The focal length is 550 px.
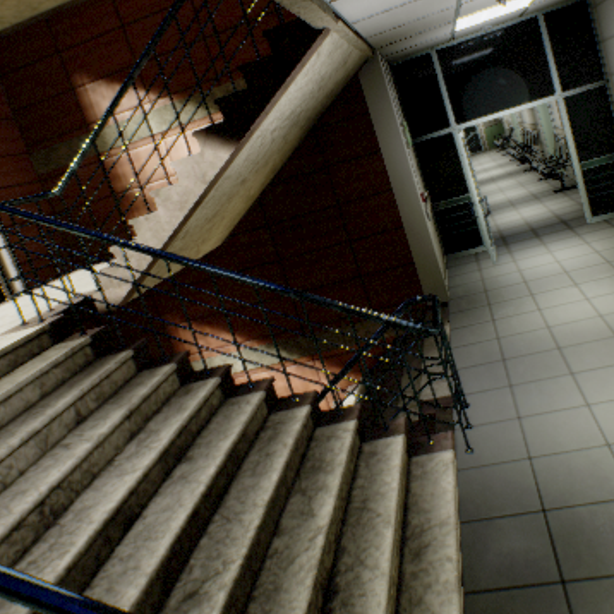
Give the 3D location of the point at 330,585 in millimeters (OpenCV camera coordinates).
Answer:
(125, 1330, 2891)

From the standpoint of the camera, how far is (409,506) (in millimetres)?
3477

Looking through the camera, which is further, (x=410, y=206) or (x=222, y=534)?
(x=410, y=206)

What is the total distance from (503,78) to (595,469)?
20.6ft

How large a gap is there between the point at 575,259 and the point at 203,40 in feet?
18.2

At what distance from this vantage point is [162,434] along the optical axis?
3.46 metres

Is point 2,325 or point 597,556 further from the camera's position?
point 2,325

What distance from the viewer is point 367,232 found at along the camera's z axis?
703 centimetres

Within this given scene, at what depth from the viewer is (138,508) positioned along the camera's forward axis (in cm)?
306

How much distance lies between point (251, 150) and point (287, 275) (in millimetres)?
2884

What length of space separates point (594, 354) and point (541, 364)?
17.5 inches

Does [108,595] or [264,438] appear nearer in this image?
[108,595]

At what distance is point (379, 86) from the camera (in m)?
6.33

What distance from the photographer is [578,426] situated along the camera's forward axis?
12.7ft

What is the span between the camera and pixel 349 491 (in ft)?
11.5

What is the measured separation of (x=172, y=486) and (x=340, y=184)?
462 cm

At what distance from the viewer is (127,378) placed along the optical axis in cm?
409

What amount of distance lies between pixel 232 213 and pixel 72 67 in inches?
126

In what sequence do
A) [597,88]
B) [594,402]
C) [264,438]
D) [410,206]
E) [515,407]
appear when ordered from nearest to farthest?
[264,438], [594,402], [515,407], [410,206], [597,88]

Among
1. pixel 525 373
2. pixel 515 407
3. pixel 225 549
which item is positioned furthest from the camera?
pixel 525 373

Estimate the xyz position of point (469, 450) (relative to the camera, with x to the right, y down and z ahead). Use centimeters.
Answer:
(117, 100, 404)

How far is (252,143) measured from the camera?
4645 millimetres

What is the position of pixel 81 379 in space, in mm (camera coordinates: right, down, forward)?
(-1477, 450, 3834)
